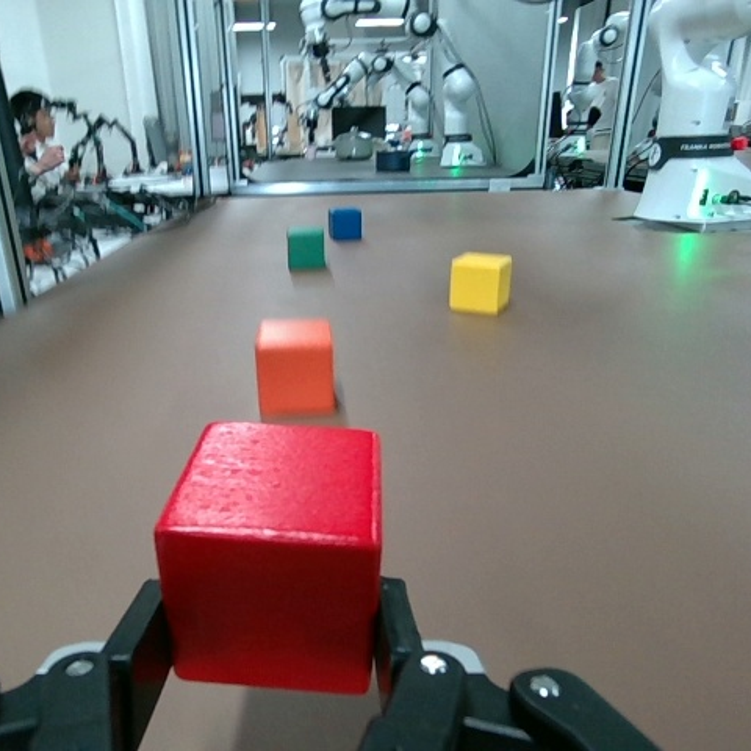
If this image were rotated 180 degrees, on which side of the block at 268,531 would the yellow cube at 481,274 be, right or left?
left
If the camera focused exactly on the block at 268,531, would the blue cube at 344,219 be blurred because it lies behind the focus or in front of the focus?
behind the focus
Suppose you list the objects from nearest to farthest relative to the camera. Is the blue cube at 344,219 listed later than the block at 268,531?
yes
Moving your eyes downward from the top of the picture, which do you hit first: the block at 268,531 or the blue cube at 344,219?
the blue cube
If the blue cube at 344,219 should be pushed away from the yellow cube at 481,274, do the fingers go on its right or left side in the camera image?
right
